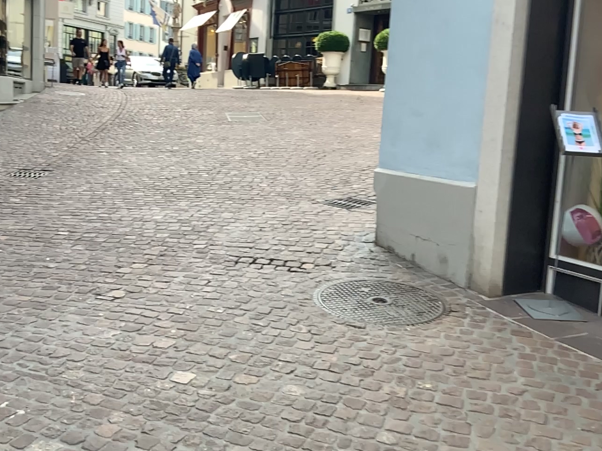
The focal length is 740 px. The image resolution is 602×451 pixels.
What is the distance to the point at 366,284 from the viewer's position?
177 inches

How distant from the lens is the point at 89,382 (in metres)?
3.10

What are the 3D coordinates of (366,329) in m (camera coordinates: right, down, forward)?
(0.32, 0.52, 3.77)

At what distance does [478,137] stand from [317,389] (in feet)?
6.90

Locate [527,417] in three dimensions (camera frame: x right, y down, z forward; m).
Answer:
(0.86, 0.73, 2.95)

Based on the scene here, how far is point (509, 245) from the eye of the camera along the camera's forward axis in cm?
451

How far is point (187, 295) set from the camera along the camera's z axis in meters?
4.19

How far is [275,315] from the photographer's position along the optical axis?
3.91m

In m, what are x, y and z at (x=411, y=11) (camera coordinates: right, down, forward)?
(0.72, -1.40, 4.85)

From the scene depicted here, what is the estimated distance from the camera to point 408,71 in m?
4.85

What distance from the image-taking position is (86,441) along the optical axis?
2.63 meters

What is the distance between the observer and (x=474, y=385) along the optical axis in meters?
3.21

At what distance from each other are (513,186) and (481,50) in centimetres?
83

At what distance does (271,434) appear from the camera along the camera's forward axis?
107 inches
